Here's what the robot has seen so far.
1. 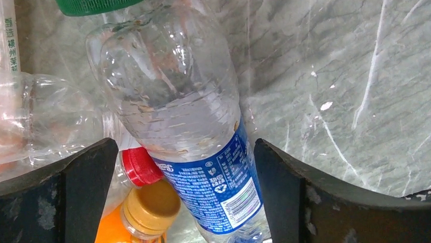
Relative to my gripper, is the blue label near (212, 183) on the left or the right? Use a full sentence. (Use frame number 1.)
To center on the blue label near (212, 183), the arm must translate right.

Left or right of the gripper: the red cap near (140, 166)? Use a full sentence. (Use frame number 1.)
Relative to my fingers, the red cap near (140, 166) is on my left.

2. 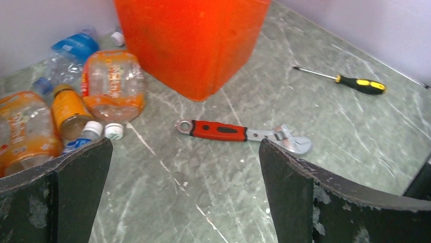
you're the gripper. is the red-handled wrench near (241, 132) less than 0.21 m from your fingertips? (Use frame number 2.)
No.

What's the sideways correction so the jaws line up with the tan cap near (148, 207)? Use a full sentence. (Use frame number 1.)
The arm's lateral step to align the jaws with the tan cap near (148, 207) is 0.026 m left.

